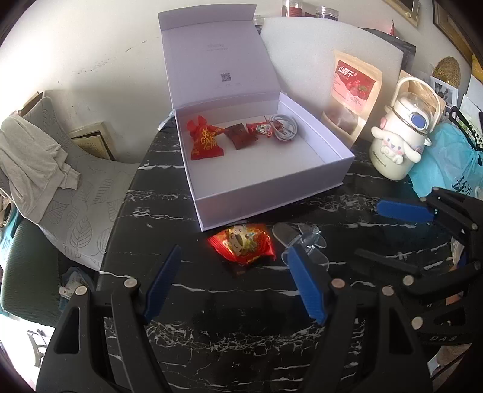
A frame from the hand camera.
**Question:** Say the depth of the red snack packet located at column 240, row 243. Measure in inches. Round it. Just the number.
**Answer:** 7

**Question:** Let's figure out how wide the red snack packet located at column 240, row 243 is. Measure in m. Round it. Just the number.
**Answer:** 0.06

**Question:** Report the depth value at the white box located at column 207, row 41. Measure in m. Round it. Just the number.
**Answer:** 0.30

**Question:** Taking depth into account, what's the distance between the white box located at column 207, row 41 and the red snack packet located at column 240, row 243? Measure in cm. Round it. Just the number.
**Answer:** 40

